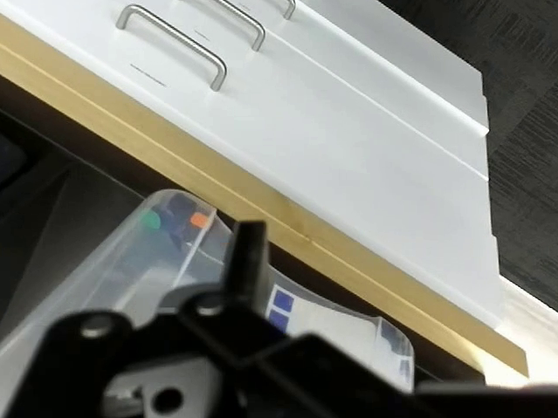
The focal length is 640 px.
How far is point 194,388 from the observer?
117 millimetres

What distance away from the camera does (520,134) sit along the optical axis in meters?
1.325

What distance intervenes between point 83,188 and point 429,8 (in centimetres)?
95.0

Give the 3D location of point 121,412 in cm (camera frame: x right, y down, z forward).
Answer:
(-2.6, 3.4, 11.0)

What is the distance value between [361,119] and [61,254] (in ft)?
1.199

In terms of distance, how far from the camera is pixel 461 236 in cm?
65.2

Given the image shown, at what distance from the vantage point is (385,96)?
834 mm

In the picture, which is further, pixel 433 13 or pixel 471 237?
pixel 433 13

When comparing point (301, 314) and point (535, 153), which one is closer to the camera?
point (301, 314)

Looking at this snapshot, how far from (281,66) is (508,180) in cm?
83.1

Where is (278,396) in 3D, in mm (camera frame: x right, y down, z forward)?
(0, 26, 90)

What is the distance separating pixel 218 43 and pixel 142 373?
2.016 ft

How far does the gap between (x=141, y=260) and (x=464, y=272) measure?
325 mm

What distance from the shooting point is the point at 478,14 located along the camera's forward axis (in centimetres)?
123.0

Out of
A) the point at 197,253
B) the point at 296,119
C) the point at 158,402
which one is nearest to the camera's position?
the point at 158,402

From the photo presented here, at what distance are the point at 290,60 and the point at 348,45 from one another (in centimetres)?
17.9

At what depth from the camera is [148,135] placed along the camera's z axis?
0.508m

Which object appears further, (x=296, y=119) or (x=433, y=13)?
(x=433, y=13)

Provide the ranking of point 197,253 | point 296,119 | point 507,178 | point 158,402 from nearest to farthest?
point 158,402 → point 197,253 → point 296,119 → point 507,178

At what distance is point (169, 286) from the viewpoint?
1.310 feet

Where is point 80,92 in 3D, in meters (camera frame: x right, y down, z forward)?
(-0.153, -0.090, 0.504)

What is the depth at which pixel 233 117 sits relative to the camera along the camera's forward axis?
0.589 metres

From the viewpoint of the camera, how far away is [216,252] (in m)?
0.452
